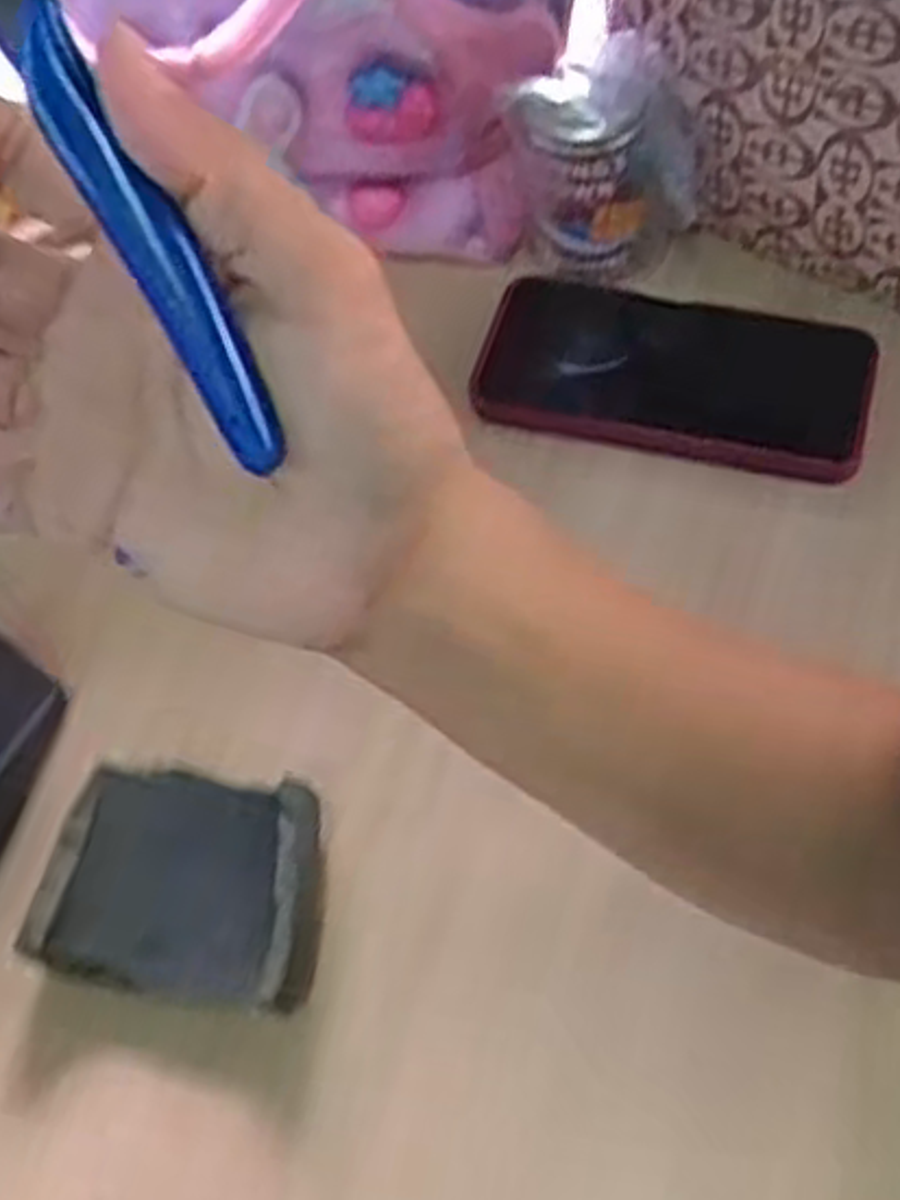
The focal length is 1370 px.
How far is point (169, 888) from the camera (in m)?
0.438
